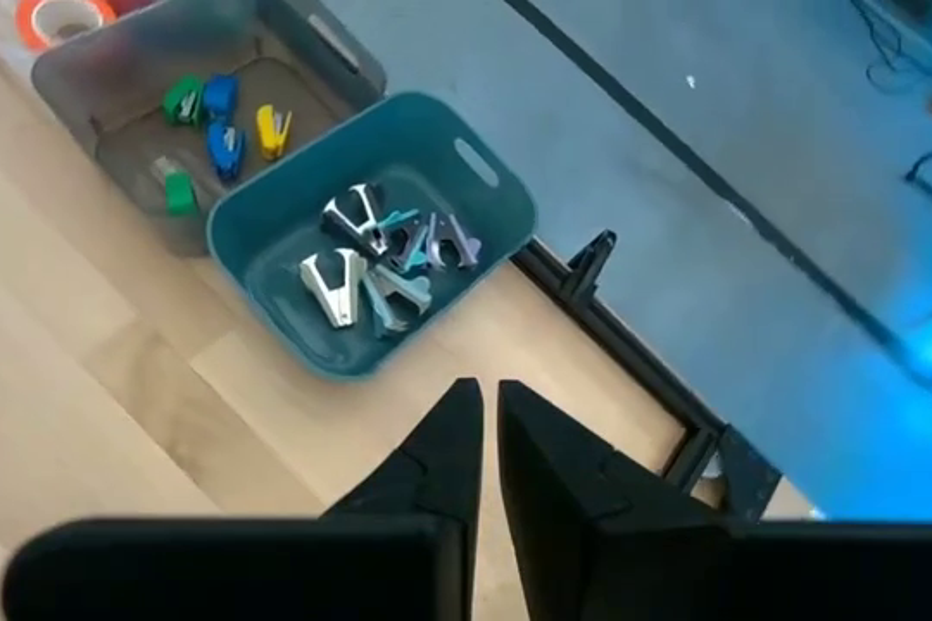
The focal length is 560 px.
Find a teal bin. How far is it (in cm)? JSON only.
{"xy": [404, 147], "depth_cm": 44.8}
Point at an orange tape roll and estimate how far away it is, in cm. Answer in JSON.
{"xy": [52, 26], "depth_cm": 38.7}
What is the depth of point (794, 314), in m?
1.681
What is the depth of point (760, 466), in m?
0.448
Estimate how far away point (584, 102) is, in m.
1.738
